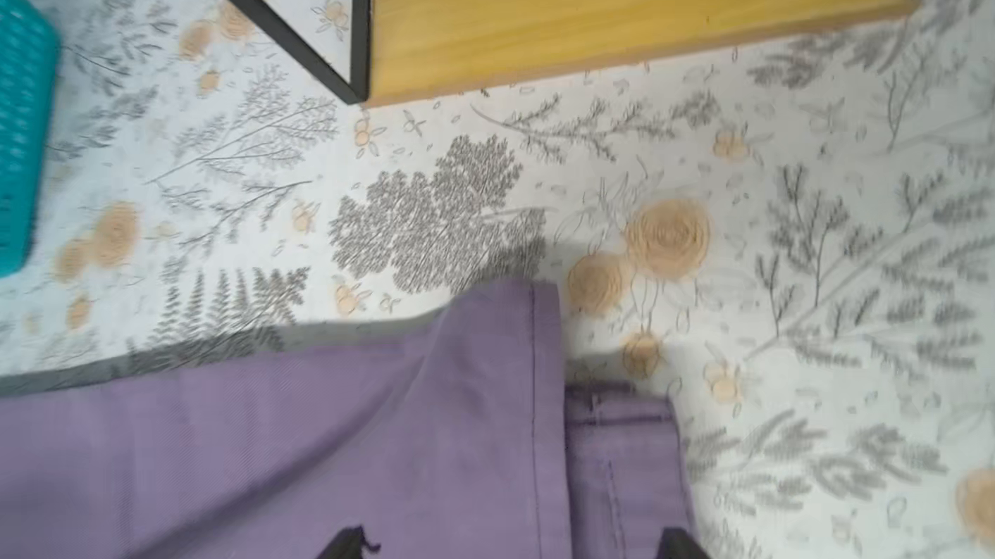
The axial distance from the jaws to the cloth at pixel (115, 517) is 5.2 in.
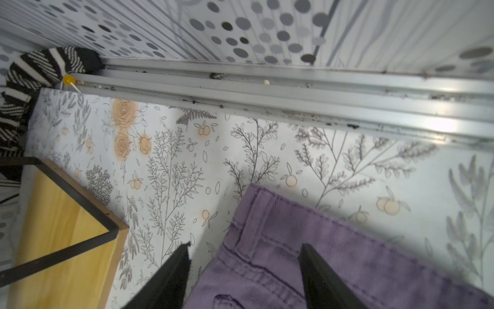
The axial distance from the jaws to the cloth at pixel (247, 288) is 0.6 in.
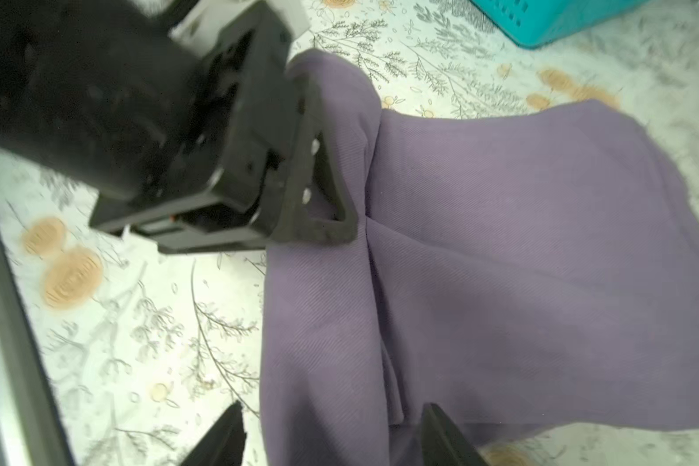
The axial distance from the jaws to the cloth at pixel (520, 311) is 3.2 in.
